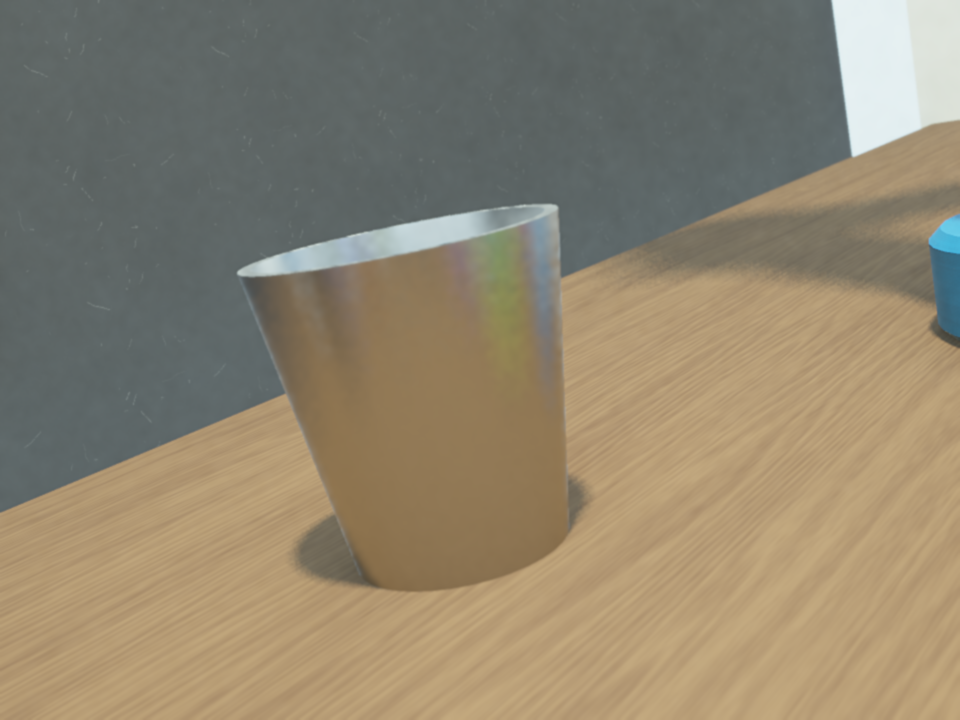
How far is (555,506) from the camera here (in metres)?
0.265

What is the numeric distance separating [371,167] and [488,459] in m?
0.461

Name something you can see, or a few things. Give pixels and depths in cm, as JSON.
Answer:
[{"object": "cup", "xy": [429, 389], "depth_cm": 24.0}]

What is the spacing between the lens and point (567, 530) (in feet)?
0.899

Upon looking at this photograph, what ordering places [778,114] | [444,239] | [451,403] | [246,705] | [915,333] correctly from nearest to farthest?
[246,705] < [451,403] < [444,239] < [915,333] < [778,114]

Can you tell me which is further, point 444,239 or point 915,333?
point 915,333

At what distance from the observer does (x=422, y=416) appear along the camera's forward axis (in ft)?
0.794

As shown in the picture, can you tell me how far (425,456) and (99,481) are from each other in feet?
0.695

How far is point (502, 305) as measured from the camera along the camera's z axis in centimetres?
24.1

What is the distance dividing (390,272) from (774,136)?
966mm

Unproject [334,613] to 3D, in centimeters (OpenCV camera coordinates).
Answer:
(-3.2, 5.6, 25.6)

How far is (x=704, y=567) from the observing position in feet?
0.791

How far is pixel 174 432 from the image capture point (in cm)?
57.0

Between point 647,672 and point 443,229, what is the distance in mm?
136

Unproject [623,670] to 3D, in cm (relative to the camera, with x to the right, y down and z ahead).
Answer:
(2.5, 5.5, 20.5)

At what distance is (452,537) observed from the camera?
9.92 inches

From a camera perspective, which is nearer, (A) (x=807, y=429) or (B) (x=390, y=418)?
(B) (x=390, y=418)

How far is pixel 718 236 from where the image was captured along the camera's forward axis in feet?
2.327
